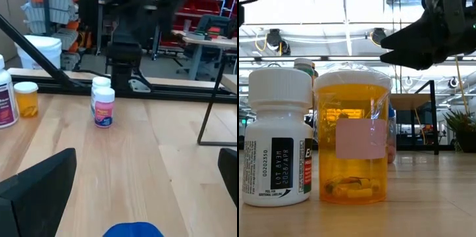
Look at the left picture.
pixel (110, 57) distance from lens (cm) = 53.7
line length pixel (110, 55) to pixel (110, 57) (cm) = 0.9
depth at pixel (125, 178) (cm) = 32.8
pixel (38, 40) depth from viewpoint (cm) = 210.5
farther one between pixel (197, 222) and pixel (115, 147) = pixel (115, 147)
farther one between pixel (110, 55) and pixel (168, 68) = pixel (168, 68)
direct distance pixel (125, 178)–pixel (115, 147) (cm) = 7.7
